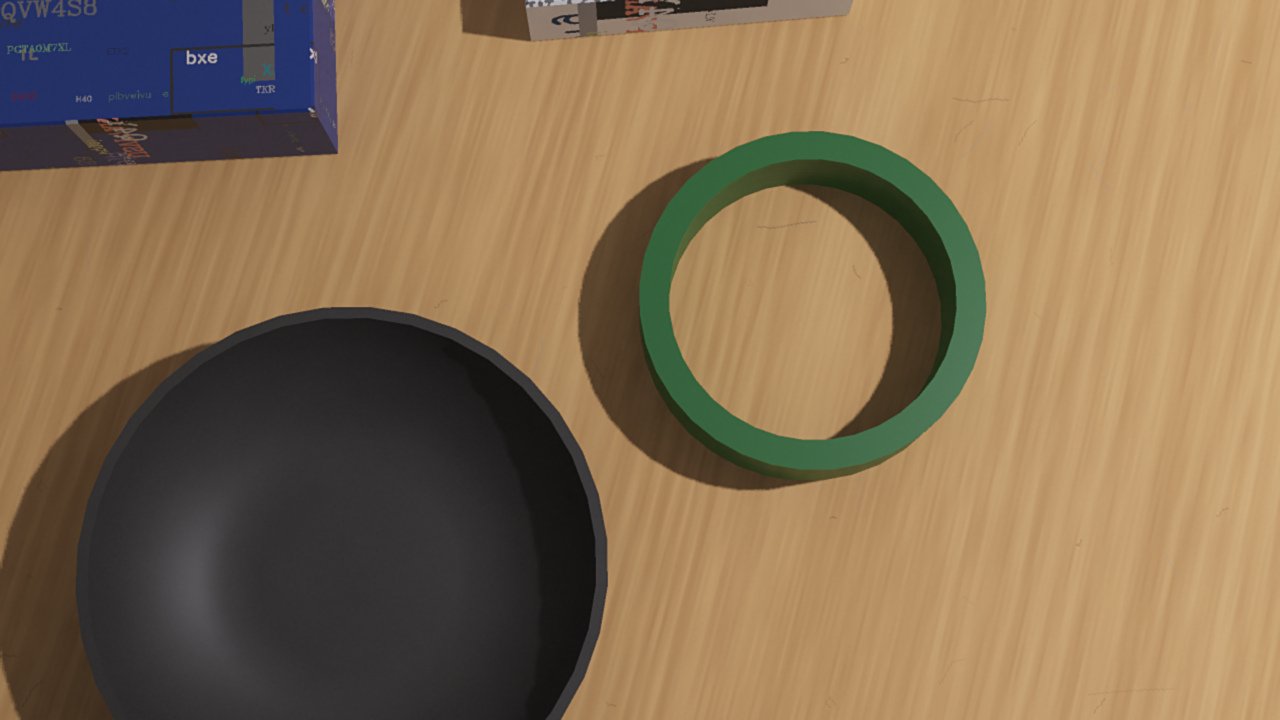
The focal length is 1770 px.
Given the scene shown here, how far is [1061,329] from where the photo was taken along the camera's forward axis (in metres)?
0.490

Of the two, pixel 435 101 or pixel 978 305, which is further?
pixel 435 101

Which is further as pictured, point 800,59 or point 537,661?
point 800,59

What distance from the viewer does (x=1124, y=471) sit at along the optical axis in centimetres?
48.3

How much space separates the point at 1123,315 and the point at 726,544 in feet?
0.418

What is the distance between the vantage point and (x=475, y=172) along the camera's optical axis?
49.8cm

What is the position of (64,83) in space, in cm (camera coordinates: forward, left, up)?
(46.3, 15.0, 7.2)

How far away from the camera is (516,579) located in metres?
0.471

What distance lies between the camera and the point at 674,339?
0.465 metres

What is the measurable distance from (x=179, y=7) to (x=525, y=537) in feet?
0.548

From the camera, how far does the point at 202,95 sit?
18.20 inches

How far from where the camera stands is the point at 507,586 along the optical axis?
1.546 ft

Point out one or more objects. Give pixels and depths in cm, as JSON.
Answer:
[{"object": "bowl", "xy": [343, 533], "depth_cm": 47.6}]

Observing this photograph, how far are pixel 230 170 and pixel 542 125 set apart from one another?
0.089 m

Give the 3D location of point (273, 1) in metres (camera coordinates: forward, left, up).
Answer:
(0.467, 0.097, 0.095)

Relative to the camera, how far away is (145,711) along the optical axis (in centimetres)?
44.6

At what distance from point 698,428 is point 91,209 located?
182 mm
